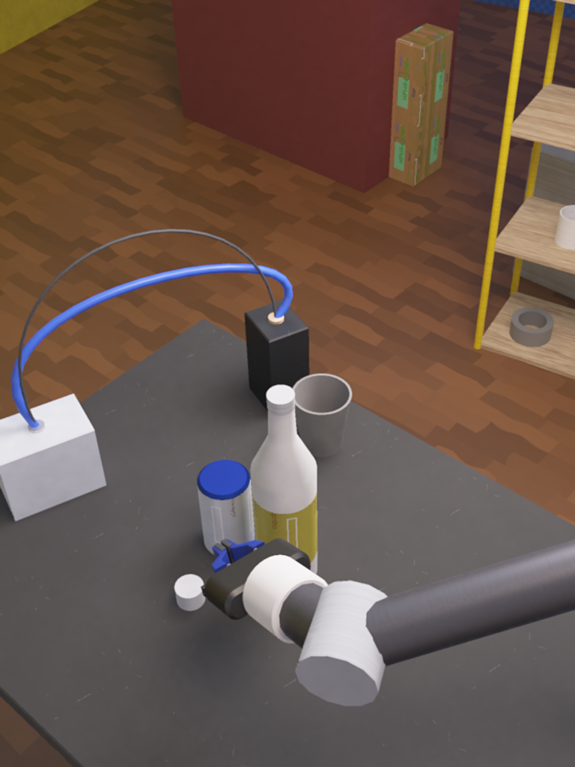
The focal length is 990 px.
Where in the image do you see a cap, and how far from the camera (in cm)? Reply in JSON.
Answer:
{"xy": [189, 592], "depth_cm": 120.5}

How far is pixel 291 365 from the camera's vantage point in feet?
4.642

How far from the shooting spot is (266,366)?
1.410m

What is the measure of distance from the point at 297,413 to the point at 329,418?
1.88 inches

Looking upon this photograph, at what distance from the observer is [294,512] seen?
1135 mm

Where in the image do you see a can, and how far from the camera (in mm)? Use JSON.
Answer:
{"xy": [225, 502], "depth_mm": 1198}

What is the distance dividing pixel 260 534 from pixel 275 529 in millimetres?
33

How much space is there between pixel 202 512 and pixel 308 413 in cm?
20.7

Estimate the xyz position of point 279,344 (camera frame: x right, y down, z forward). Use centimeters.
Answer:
(-1.1, -5.5, 137.7)

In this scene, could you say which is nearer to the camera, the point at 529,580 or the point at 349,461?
the point at 529,580

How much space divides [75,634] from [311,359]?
153.8 centimetres

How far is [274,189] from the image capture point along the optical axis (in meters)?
3.300

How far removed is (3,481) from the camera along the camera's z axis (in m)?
1.275

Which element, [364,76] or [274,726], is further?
[364,76]

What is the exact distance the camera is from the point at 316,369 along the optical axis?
2623 millimetres

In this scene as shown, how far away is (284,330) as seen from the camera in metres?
1.381

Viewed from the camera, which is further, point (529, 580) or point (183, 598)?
point (183, 598)

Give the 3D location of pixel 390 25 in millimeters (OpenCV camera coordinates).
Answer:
(308, -1073, 2963)

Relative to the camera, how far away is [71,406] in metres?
1.333
